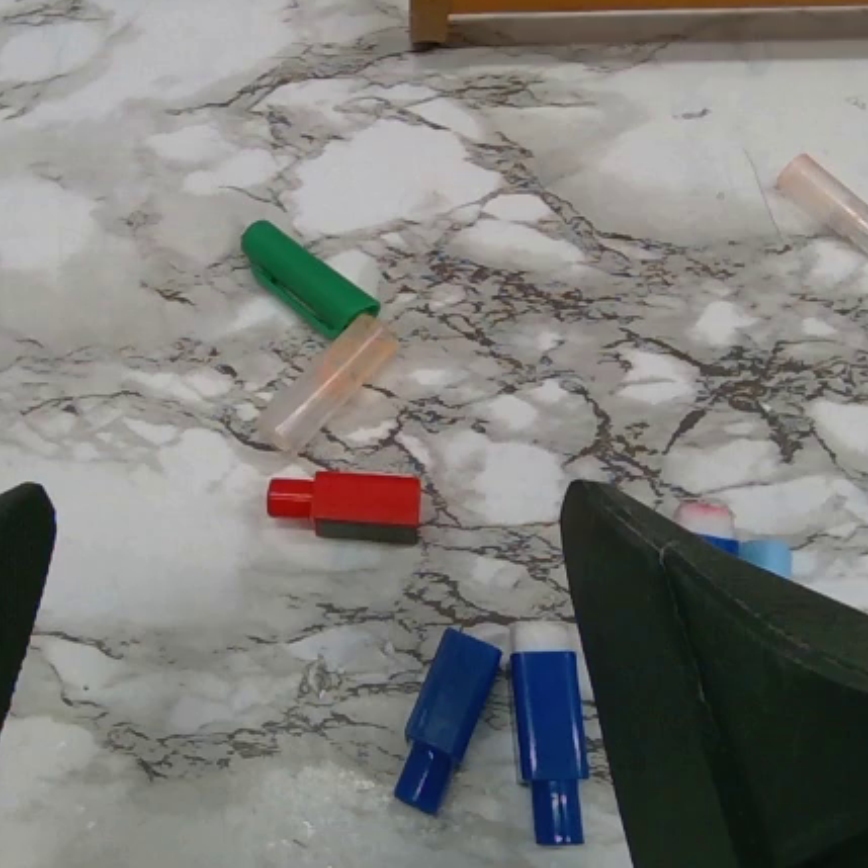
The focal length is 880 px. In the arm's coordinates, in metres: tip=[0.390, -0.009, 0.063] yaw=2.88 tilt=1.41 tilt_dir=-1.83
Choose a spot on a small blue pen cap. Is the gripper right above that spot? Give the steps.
Small blue pen cap: pixel (468, 660)
Going straight down, the gripper lands at: (328, 595)
Offset right in the image ≈ 0.029 m
Offset up in the image ≈ -0.018 m
Image right, in the arm's axes = (cos(yaw), sin(yaw)) = (cos(2.88), sin(2.88)) = (-0.966, 0.259)
Image up, in the arm's axes = (-sin(yaw), cos(yaw)) = (-0.259, -0.966)
Move = offset right × image right + offset up × image up = 0.029 × (-0.966, 0.259) + (-0.018) × (-0.259, -0.966) = (-0.023, 0.025) m
New position = tip + move = (0.390, -0.009) + (-0.023, 0.025) = (0.367, 0.016) m
Distance to move = √((-0.023)² + 0.025²) = 0.034 m
Lined up (within 0.02 m)? 0.034 ≥ 0.02, so no
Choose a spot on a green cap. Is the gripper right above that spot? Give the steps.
Green cap: pixel (288, 270)
Going straight down, the gripper lands at: (328, 595)
Offset right in the image ≈ -0.009 m
Offset up in the image ≈ 0.081 m
Image right, in the arm's axes = (cos(yaw), sin(yaw)) = (cos(2.88), sin(2.88)) = (-0.966, 0.259)
Image up, in the arm's axes = (-sin(yaw), cos(yaw)) = (-0.259, -0.966)
Move = offset right × image right + offset up × image up = -0.009 × (-0.966, 0.259) + 0.081 × (-0.259, -0.966) = (-0.012, -0.081) m
New position = tip + move = (0.390, -0.009) + (-0.012, -0.081) = (0.378, -0.090) m
Distance to move = √((-0.012)² + (-0.081)²) = 0.082 m
Lined up (within 0.02 m)? 0.082 ≥ 0.02, so no
